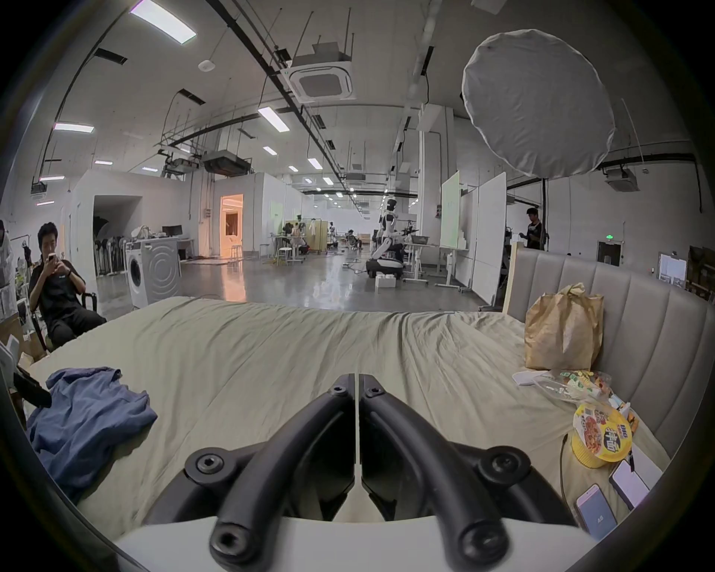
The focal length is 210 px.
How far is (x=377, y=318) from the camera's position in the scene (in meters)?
0.889

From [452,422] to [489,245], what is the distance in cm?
287.4

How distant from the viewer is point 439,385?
46.4 centimetres

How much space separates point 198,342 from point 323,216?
7.127 meters

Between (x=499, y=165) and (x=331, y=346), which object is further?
(x=499, y=165)

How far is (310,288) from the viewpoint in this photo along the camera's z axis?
11.052 ft

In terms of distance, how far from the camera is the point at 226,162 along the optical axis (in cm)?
504.5

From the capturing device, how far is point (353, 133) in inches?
235.02

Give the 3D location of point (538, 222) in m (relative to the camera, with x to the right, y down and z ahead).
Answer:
(3.396, -1.205, 2.909)

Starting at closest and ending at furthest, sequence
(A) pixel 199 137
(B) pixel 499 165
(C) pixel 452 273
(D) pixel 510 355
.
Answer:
1. (D) pixel 510 355
2. (C) pixel 452 273
3. (A) pixel 199 137
4. (B) pixel 499 165

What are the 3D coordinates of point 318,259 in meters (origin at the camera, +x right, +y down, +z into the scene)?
(-1.213, -0.846, 6.384)

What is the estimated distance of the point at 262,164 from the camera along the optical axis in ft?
21.138

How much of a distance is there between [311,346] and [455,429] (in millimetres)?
466

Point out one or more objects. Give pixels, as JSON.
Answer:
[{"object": "noodle cup", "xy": [601, 435]}, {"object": "brown paper bag", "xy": [564, 329]}, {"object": "padded headboard", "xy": [638, 310]}]

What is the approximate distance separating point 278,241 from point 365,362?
6464mm

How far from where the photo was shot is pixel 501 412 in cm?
34.3

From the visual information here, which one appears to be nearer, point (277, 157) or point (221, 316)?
point (221, 316)

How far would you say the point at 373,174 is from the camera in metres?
7.048
